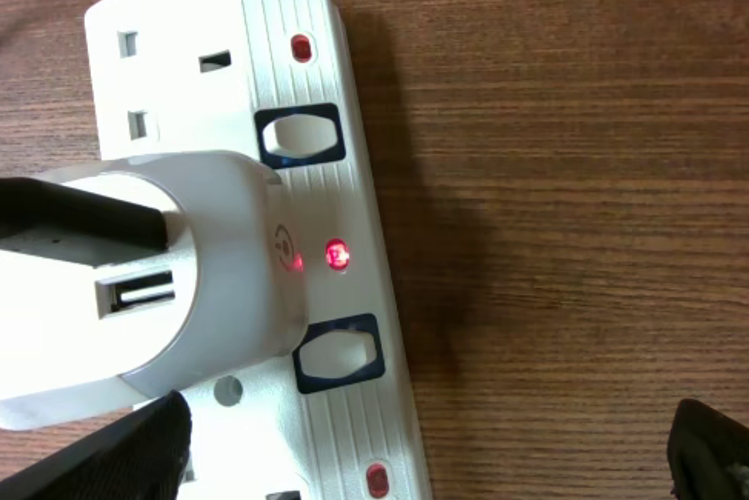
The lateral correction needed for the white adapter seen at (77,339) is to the left.
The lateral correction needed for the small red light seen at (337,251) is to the left.
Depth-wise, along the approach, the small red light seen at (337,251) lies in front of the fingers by 36 millimetres.
